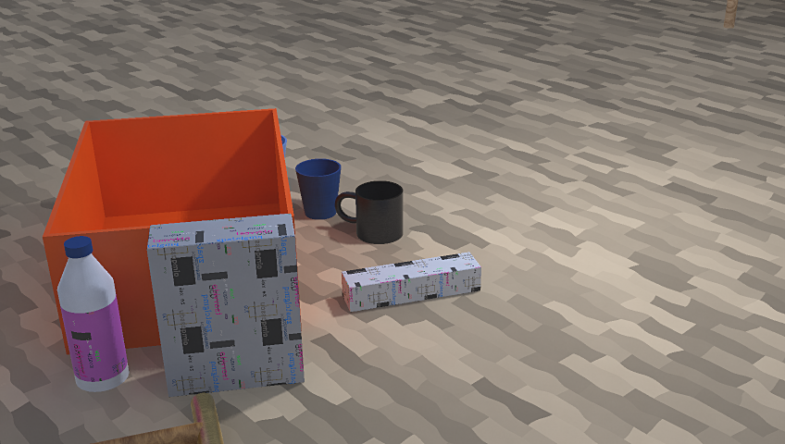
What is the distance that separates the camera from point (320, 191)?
1.481m

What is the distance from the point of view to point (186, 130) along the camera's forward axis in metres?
1.480

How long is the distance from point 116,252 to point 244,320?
0.632ft

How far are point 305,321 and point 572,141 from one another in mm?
795

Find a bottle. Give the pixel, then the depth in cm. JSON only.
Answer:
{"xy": [92, 319], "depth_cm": 106.3}

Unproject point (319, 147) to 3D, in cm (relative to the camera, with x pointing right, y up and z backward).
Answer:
(-14.1, 14.5, -179.3)

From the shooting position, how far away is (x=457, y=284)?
1.290 m

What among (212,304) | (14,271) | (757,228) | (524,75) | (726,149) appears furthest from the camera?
(524,75)

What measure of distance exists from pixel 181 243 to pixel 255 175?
1.736ft

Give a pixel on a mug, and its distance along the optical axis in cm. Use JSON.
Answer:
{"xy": [376, 214], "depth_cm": 141.1}

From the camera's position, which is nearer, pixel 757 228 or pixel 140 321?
pixel 140 321

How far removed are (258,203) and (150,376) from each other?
485 mm

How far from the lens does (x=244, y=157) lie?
4.977ft

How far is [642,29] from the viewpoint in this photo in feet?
8.335

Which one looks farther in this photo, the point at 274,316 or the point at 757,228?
the point at 757,228

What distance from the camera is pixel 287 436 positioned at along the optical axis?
1.031m

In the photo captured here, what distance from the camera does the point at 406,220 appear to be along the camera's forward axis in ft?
4.943

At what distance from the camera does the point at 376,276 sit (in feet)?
4.161

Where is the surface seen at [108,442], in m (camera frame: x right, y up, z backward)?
(-0.303, -0.236, -0.986)
